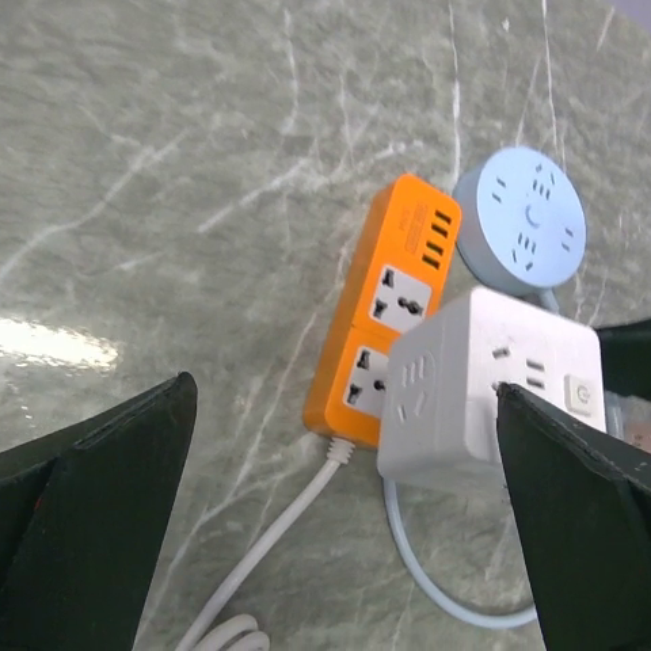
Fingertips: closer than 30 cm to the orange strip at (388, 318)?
yes
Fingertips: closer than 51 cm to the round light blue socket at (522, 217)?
yes
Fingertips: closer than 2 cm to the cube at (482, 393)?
no
